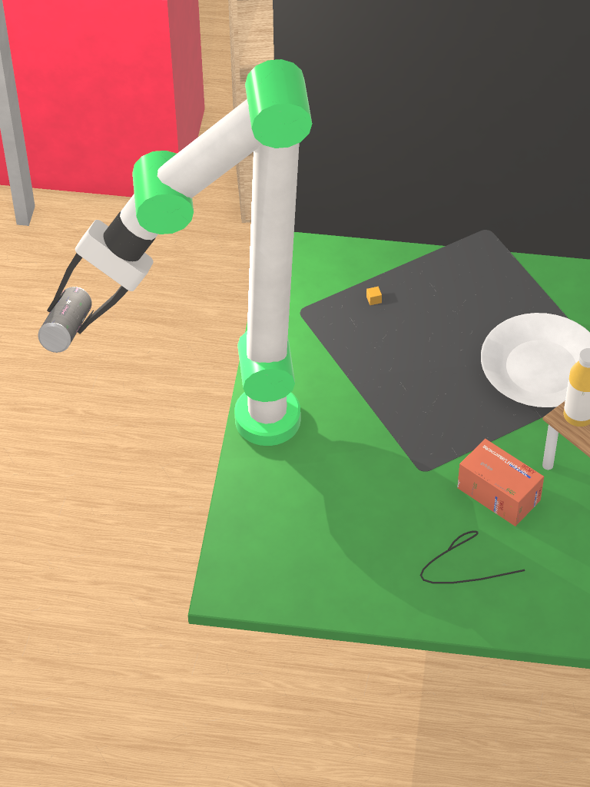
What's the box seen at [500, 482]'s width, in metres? Approx. 0.09 m.
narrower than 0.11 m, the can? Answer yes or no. Yes.
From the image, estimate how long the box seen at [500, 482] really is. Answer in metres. Approx. 0.14 m.
